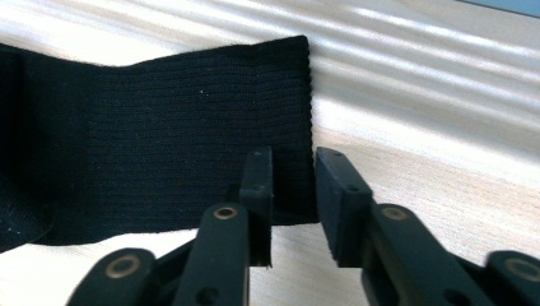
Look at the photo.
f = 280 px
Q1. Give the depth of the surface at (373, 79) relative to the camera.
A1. The surface at (373, 79) sits 0.106 m from the camera.

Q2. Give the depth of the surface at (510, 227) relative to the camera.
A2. The surface at (510, 227) sits 0.100 m from the camera.

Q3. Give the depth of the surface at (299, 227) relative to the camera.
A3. The surface at (299, 227) sits 0.110 m from the camera.

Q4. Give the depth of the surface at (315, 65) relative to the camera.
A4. The surface at (315, 65) sits 0.109 m from the camera.

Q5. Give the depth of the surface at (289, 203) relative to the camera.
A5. The surface at (289, 203) sits 0.096 m from the camera.

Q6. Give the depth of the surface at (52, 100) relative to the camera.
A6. The surface at (52, 100) sits 0.135 m from the camera.

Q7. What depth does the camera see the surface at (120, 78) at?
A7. The image puts the surface at (120, 78) at a depth of 0.122 m.

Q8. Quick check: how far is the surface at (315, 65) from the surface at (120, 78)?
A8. A straight line from the surface at (315, 65) to the surface at (120, 78) would be 0.085 m long.

